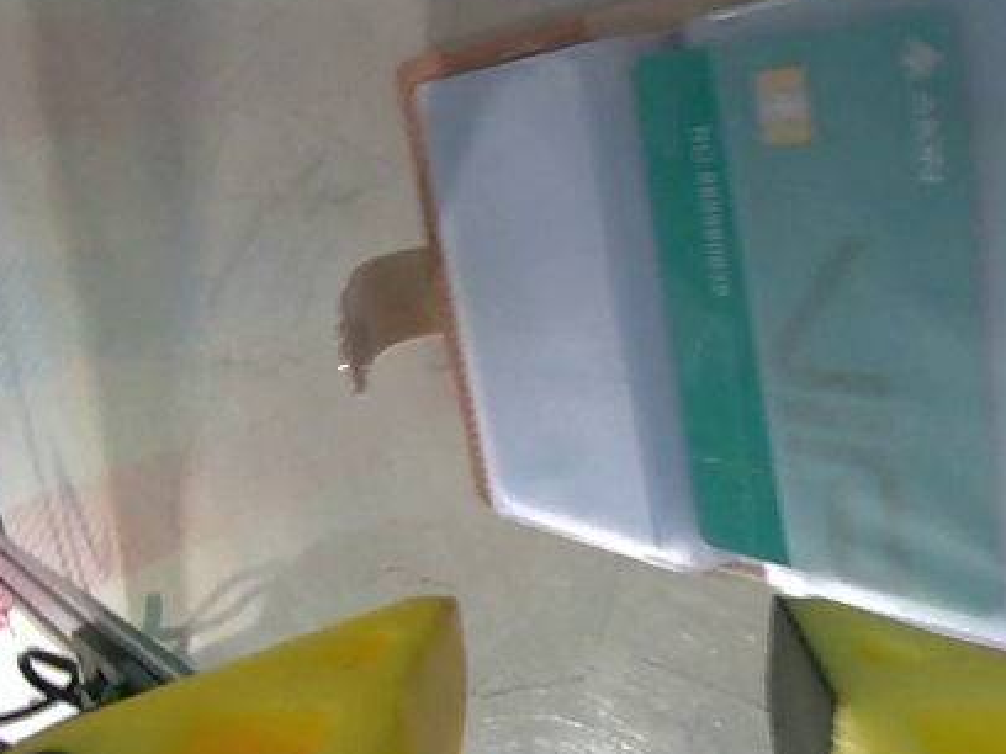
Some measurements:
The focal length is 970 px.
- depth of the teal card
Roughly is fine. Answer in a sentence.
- The teal card has a depth from the camera of 14 centimetres.
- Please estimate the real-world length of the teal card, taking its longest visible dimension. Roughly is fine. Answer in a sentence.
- Physically, the teal card is about 8 centimetres in length.
